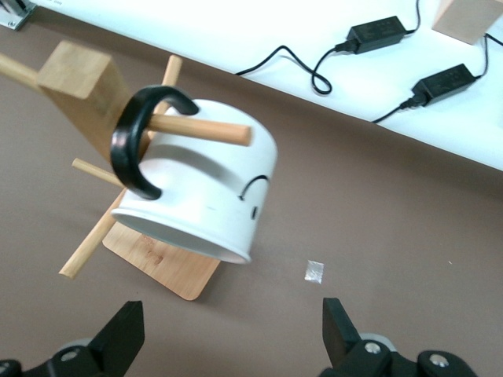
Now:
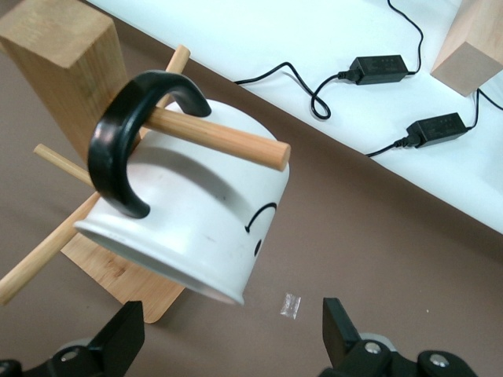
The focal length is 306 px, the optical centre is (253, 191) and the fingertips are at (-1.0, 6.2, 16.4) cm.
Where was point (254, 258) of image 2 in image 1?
[252, 222]
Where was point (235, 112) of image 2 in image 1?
[218, 107]
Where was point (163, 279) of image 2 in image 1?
[197, 261]
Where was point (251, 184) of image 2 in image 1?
[239, 162]
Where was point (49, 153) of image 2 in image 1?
[84, 165]
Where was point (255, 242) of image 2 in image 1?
[249, 208]
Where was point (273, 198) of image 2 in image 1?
[261, 171]
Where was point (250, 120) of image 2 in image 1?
[231, 111]
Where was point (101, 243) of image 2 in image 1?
[133, 226]
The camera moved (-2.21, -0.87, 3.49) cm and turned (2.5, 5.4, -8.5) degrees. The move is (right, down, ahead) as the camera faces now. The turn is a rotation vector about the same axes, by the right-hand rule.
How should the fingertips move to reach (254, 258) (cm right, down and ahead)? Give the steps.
Match in image 1: (252, 222)
Lens distortion: small
With the camera's turn undone = (252, 222) rotated by (-2.5, -5.4, 8.5) degrees = (217, 233)
Shift in x = 217 − 254 = -37 px
Pixels from centre = 217 − 253 = -36 px
Depth = (focal length × move right − pixels from centre × move ahead) ÷ shift = (306 × (-2.21) − (-36) × 3.49) ÷ (-37) = (-676.26 − (-125.64)) ÷ (-37) = -550.62 ÷ (-37) = 14.9 cm
Right of the camera = (x − centre x) × depth ÷ focal length = (254 − 253) × 14.9 ÷ 306 = 0.0 cm
Down from the camera = (y − centre y) × depth ÷ focal length = (258 − 191) × 14.9 ÷ 306 = 3.3 cm
Offset = (right, down, depth) − fingertips = (0.0, 3.3, 14.9) − (-1.0, 6.2, 16.4) = (1.0, -2.9, -1.5) cm
Between the fingers? no
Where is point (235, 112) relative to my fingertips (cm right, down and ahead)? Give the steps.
Match in image 1: (218, 107)
Lens distortion: small
With the camera's turn undone = (218, 107) rotated by (-2.5, -5.4, 8.5) degrees = (201, 114)
Shift in x = 201 − 235 = -34 px
Pixels from centre = 201 − 253 = -52 px
Depth = (focal length × move right − pixels from centre × move ahead) ÷ shift = (306 × (-2.21) − (-52) × 3.49) ÷ (-34) = (-676.26 − (-181.48)) ÷ (-34) = -494.78 ÷ (-34) = 14.6 cm
Right of the camera = (x − centre x) × depth ÷ focal length = (235 − 253) × 14.6 ÷ 306 = -0.9 cm
Down from the camera = (y − centre y) × depth ÷ focal length = (112 − 191) × 14.6 ÷ 306 = -3.8 cm
Offset = (right, down, depth) − fingertips = (-0.9, -3.8, 14.6) − (-1.0, 6.2, 16.4) = (0.1, -10.0, -1.8) cm
Between the fingers? no
